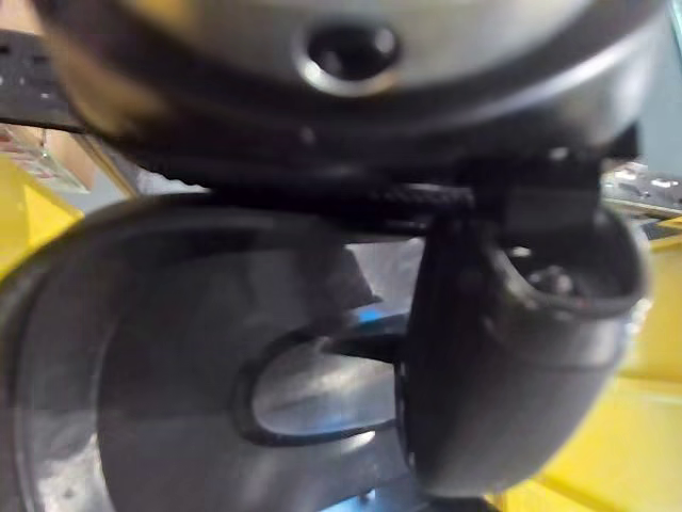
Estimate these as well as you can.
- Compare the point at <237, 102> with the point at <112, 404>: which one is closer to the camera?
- The point at <237, 102>.
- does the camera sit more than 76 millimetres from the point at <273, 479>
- Yes
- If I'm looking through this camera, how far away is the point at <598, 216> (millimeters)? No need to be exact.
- Maybe 48 millimetres.
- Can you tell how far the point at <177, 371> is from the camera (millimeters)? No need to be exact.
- Roughly 86 millimetres from the viewpoint.
